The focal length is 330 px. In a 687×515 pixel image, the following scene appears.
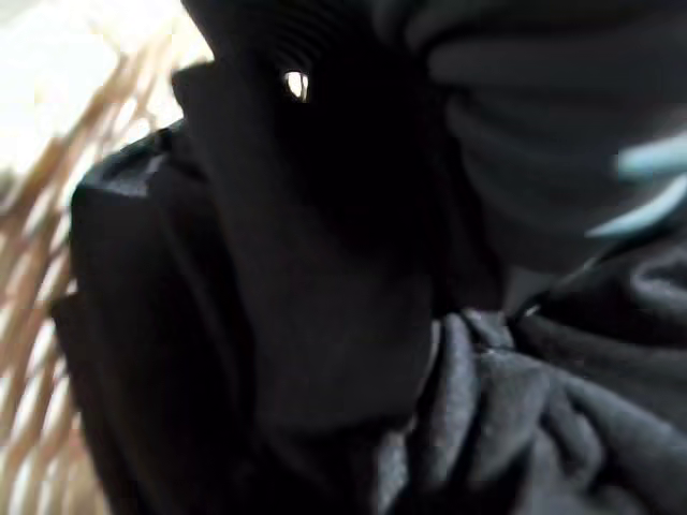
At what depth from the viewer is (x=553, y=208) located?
0.06 meters

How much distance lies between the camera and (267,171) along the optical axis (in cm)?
6.7

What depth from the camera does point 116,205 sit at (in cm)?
10.3

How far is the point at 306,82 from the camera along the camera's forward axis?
0.08m

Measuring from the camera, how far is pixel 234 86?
6.9 centimetres

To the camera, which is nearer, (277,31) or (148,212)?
(277,31)

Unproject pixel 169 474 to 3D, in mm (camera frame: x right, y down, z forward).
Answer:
(-40, 44, 74)

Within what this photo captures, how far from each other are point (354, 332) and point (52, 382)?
0.14 metres

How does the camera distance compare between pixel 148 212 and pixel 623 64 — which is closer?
pixel 623 64

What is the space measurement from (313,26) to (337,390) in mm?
73

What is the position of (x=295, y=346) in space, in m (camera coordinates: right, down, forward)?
(-0.011, 0.014, 0.068)

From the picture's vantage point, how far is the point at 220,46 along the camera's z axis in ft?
0.24

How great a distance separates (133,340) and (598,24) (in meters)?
0.11

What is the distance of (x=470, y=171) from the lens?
65mm

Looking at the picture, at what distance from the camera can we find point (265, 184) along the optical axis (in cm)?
6.7

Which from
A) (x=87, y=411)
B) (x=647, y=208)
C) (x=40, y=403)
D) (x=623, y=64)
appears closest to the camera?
(x=623, y=64)

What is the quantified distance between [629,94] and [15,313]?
198mm
